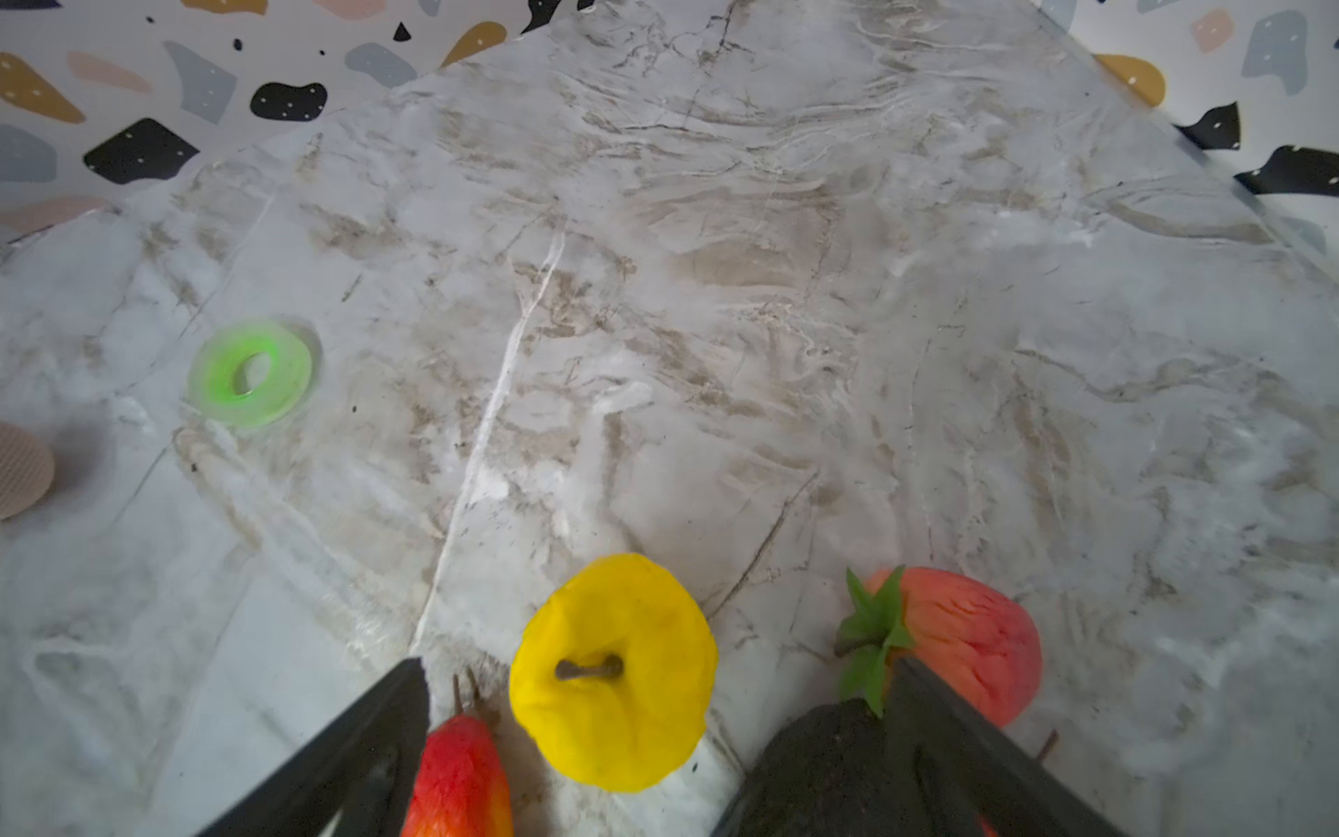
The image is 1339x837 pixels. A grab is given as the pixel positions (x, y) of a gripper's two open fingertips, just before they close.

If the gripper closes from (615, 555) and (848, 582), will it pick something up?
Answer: No

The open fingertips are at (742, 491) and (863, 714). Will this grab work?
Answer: No

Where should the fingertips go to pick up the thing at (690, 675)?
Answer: [[534, 584], [725, 747]]

